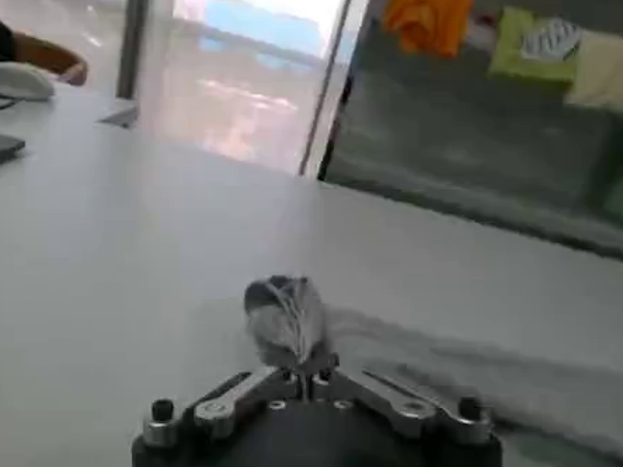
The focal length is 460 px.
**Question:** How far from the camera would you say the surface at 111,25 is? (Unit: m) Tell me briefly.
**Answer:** 1.60 meters.

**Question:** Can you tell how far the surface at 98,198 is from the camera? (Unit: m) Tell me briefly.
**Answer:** I'd estimate 0.37 meters.

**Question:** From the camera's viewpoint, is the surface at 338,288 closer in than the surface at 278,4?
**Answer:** yep

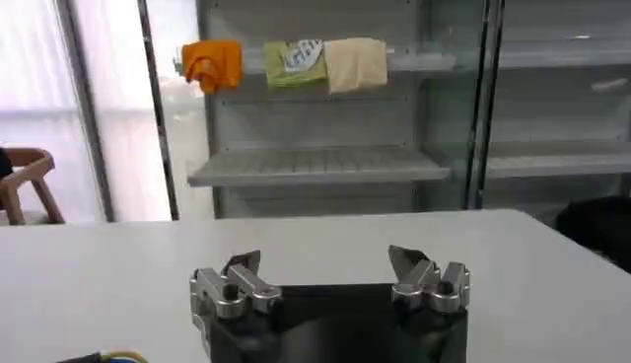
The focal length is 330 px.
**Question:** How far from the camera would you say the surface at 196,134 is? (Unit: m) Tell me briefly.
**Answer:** 1.47 meters.

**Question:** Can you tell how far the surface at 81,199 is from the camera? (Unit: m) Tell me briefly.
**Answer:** I'd estimate 1.79 meters.

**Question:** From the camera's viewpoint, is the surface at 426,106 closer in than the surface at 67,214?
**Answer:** yep

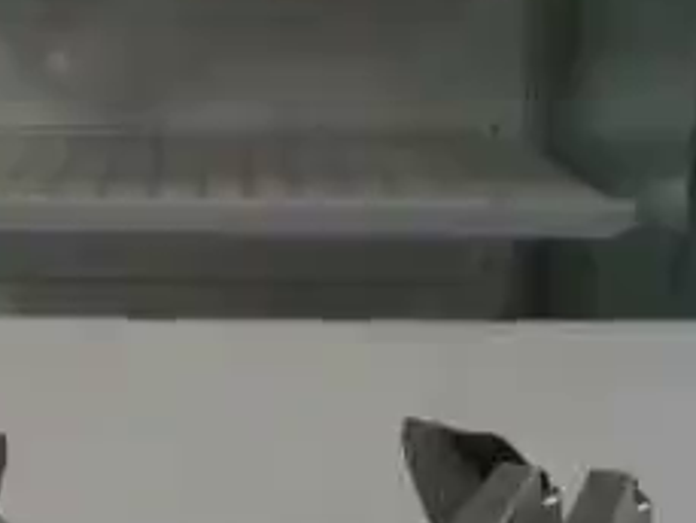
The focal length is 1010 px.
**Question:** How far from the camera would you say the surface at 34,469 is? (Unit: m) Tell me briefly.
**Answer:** 0.41 meters.

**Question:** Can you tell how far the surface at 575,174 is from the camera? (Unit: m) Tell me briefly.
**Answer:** I'd estimate 1.30 meters.

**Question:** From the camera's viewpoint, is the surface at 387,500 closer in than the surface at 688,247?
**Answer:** yep

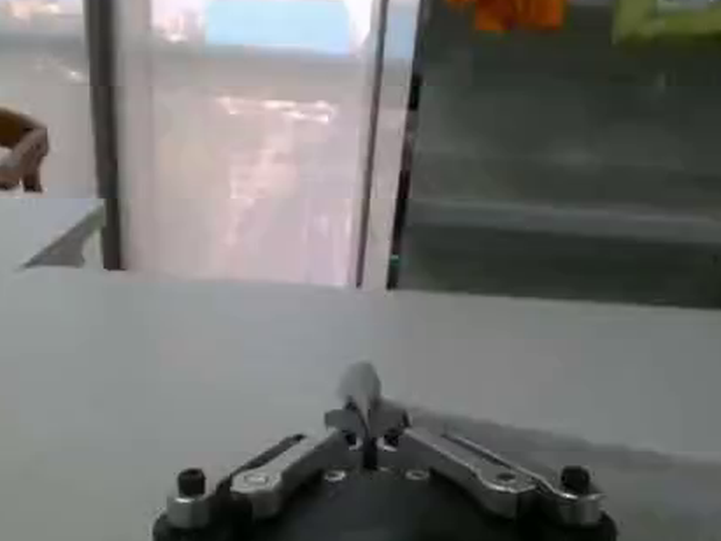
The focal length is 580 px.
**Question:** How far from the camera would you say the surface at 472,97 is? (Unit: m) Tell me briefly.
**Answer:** 1.30 meters.

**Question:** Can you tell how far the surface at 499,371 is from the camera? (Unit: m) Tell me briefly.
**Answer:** I'd estimate 0.36 meters.

